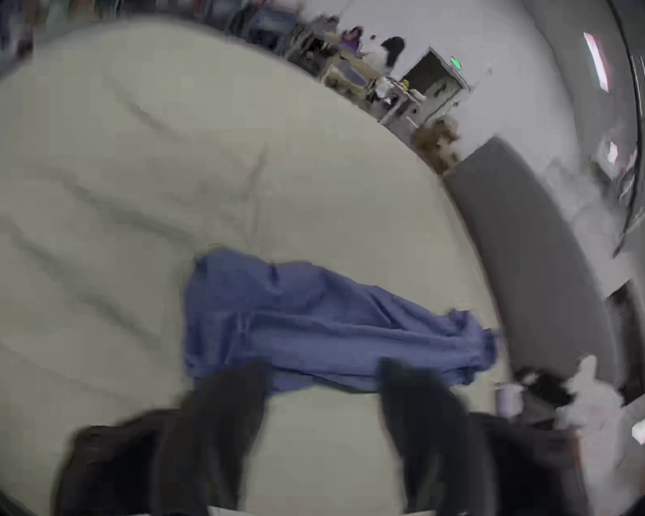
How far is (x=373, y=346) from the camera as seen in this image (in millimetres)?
269

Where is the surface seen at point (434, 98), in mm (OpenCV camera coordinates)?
(3118, -4487, 5020)

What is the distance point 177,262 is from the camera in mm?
193

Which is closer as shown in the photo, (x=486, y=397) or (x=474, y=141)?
(x=486, y=397)

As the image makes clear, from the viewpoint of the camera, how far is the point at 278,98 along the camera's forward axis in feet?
1.715

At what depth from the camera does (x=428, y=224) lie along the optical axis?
0.678m

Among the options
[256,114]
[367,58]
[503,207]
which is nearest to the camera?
[256,114]

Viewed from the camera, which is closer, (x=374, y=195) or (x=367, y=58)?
(x=374, y=195)

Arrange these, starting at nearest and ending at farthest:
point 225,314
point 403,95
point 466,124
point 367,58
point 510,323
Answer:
point 225,314, point 510,323, point 367,58, point 403,95, point 466,124

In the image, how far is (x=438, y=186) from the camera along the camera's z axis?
1154 millimetres

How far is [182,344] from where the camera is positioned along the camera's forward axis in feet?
0.532

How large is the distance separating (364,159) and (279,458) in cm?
66.7

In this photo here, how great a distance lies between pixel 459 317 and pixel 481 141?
7.762 meters

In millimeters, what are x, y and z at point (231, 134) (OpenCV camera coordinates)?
(-149, -203, 331)

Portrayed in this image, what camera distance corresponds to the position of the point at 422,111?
5372 mm

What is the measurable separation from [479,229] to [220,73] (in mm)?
1269

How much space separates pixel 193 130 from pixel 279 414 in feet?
1.265

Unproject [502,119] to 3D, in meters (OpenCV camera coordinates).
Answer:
(5.346, -4.146, 4.734)

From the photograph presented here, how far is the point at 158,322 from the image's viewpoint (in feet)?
0.520

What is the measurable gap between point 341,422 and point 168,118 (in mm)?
473

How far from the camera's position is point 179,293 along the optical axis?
18.2 cm

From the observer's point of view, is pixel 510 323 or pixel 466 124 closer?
pixel 510 323

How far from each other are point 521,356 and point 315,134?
106.8cm
